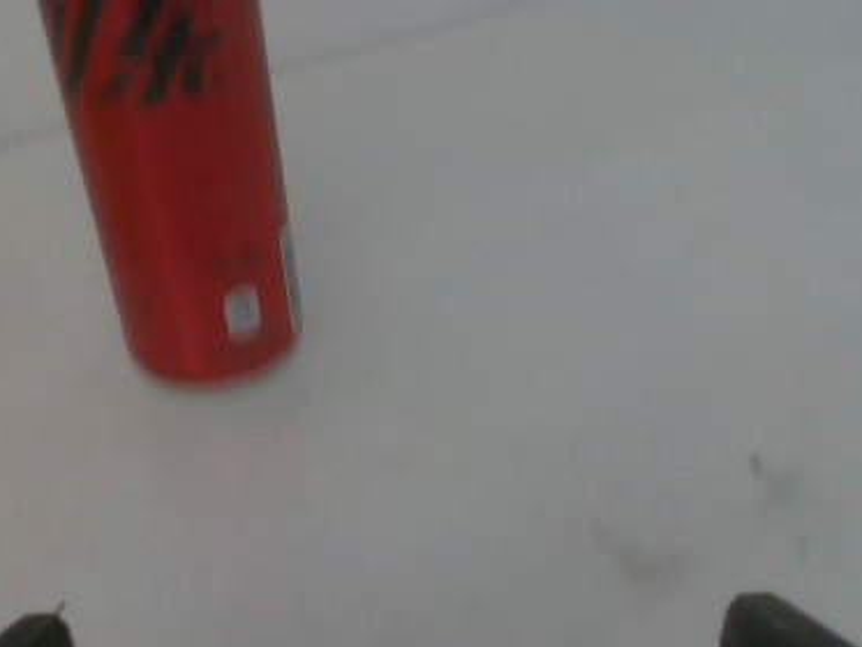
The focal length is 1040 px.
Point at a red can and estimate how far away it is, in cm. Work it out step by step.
Pixel: (176, 188)
Edge pixels: (89, 197), (281, 171)
Size in pixels = sqrt((281 - 89)^2 + (197 - 171)^2) = 194 px
True size: about 5.2 cm
Depth = focal length * true size / size in pixels = 1040 * 5.2 / 194 = 27.9 cm
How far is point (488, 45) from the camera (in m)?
0.566
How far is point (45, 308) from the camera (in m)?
0.377
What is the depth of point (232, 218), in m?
0.278
